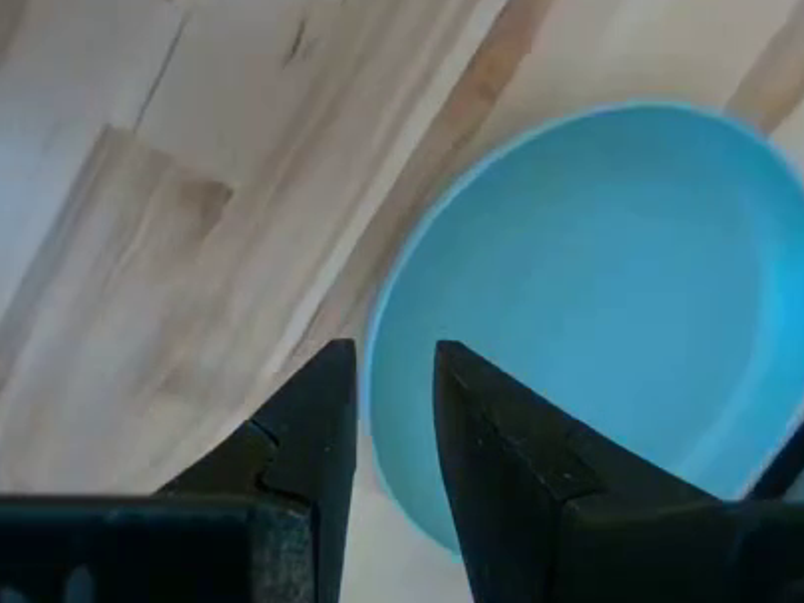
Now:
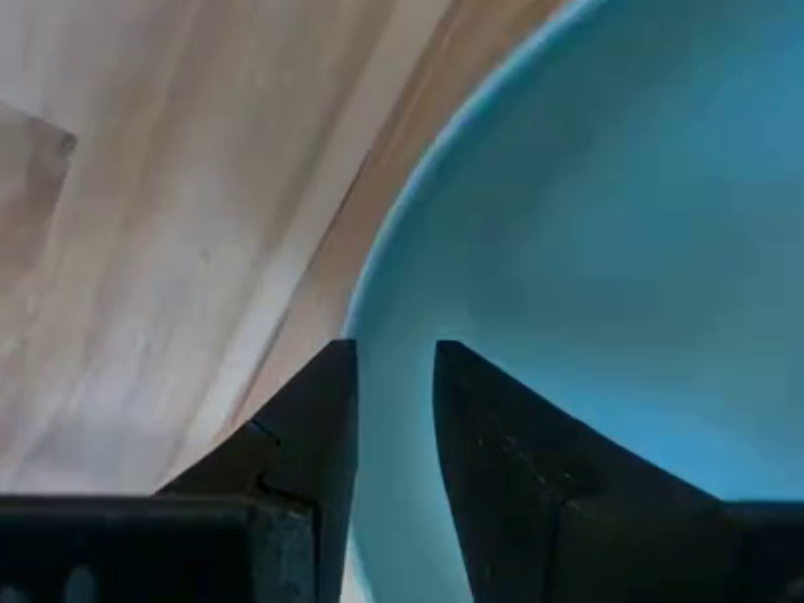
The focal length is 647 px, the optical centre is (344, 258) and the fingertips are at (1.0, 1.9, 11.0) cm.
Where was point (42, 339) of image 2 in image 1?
[185, 312]
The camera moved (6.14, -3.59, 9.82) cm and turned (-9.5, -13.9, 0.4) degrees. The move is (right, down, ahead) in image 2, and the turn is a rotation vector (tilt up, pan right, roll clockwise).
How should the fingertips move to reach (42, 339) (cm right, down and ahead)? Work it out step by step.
In image 1: (185, 312)
Lens distortion: small
Without the rotation = (185, 312) rotated by (9.5, 13.9, -0.4) degrees = (345, 204)
Disparity in x = 345 - 42 = 303 px
Pixels from centre = 345 - 344 = 1 px
Depth = (focal length * move right - pixels from centre * move ahead) / disparity = (647 * 6.14 - 1 * 9.82) / 303 = (3972.58 - 9.82) / 303 = 3962.76 / 303 = 13.1 cm
Right of the camera = (x - centre x) * depth / focal length = (42 - 344) * 13.1 / 647 = -6.1 cm
Down from the camera = (y - centre y) * depth / focal length = (339 - 258) * 13.1 / 647 = 1.6 cm
From the fingertips = (right, down, depth) - fingertips = (-6.1, 1.6, 13.1) - (1.0, 1.9, 11.0) = (-7.1, -0.3, 2.1) cm
Is that point where the fingertips would close? no
